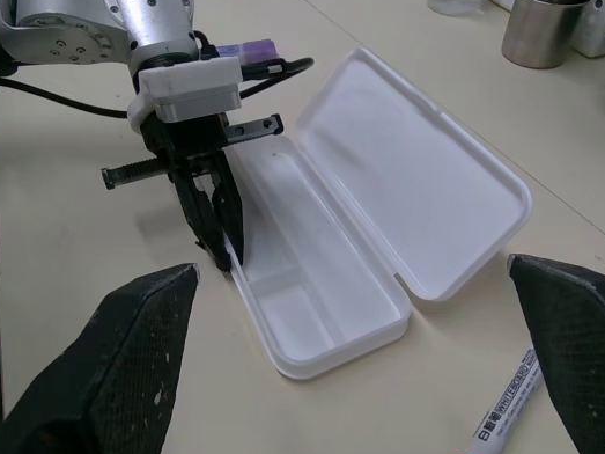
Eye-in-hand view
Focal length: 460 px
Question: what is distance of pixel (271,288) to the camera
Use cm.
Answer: 29.1 centimeters

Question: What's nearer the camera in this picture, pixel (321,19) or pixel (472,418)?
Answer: Pixel (472,418)

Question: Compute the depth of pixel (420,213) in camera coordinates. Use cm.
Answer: 28.5 centimeters

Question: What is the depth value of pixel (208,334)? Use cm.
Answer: 27.2 centimeters

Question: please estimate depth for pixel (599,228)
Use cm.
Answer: 33.5 centimeters

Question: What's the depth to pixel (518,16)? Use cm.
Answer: 47.5 centimeters

